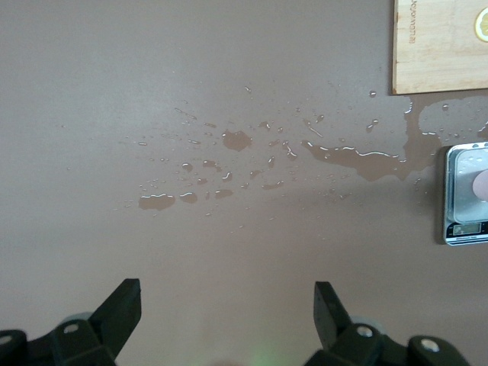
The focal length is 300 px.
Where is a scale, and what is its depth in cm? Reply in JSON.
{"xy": [466, 194], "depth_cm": 55.1}
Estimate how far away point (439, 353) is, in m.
0.091
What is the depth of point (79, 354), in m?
0.085
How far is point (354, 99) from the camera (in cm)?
54.9
